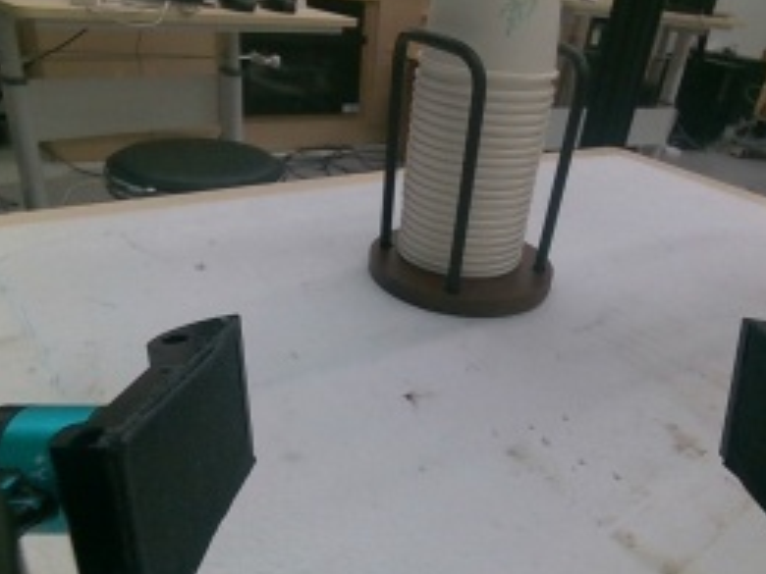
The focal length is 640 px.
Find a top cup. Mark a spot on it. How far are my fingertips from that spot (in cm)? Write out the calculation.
Where the fingertips would meet: pixel (485, 389), depth ≈ 11.4 cm
Top cup: pixel (505, 25), depth ≈ 28.9 cm
Forward = object depth - fingertip depth = 28.9 - 11.4 = 17.5 cm
Right of the fingertips ≈ 2.4 cm
Down from the fingertips ≈ -15.4 cm
Total distance = √(forward² + right² + down²) = √(17.5² + 2.4² + (-15.4)²) = 23.4 cm
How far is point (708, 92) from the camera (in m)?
3.424
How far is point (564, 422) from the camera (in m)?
0.270
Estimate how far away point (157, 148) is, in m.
1.224
